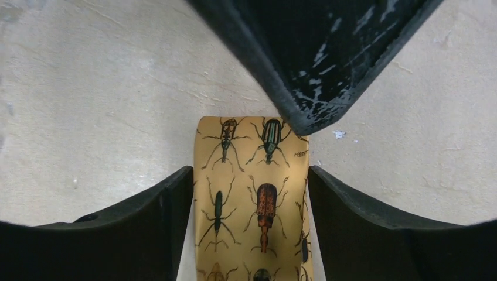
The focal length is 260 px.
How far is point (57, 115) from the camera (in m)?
0.152
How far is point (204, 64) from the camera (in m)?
0.158
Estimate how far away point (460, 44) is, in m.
0.170
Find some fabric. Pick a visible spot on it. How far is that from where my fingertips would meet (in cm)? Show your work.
Where the fingertips would meet: pixel (250, 170), depth: about 15.0 cm
Fabric: pixel (251, 158), depth: about 11.4 cm
Ahead = object depth - fingertip depth = 11.4 - 15.0 = -3.6 cm
Right of the fingertips: about 0.1 cm
Down from the fingertips: about -0.9 cm
Distance = sqrt(ahead^2 + right^2 + down^2) = sqrt((-3.6)^2 + 0.1^2 + (-0.9)^2) = 3.7 cm
